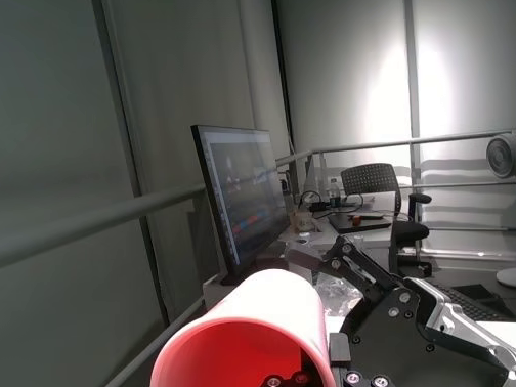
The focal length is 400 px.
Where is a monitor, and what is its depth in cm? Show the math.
Pixel: (237, 156)
Endpoints: (229, 128), (259, 250)
Span in the image = √((259 − 229)² + (250 − 128)²) = 126 px
Real span ≈ 35.2 cm
Distance from the camera = focal length × real span / span in the image = 400 × 35.2 / 126 = 111.7 cm
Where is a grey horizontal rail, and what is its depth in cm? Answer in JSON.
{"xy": [0, 253], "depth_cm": 55.8}
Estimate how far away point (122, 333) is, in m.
1.120
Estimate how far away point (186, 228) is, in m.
1.509
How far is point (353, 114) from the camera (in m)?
3.028
